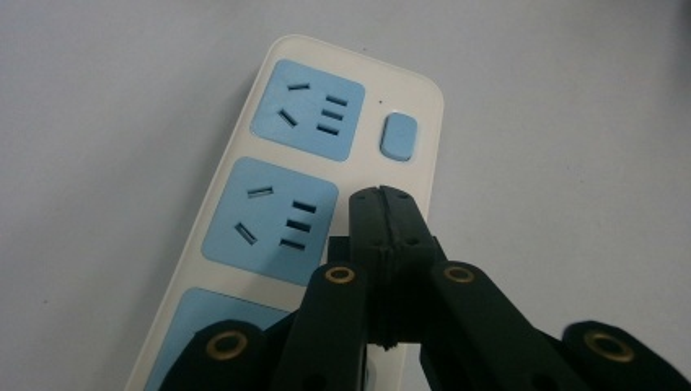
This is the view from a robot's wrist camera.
Question: Could you tell me the width of the blue switch button located at (396, 147)? Use millimeters.
Answer: 12 mm

Question: Checking: how far is the power strip located at (339, 126) from my camera right now? Use millimeters.
Answer: 124 mm

Question: What distance separates the blue switch button located at (396, 147) from the camera? Use millimeters.
Answer: 124 mm

